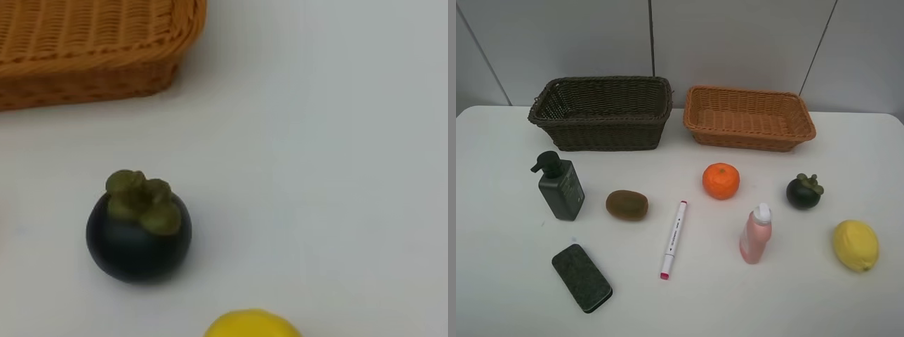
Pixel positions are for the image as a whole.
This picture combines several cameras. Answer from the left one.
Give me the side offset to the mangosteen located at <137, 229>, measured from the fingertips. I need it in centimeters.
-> 1.5 cm left.
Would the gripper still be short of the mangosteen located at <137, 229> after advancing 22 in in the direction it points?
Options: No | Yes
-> No
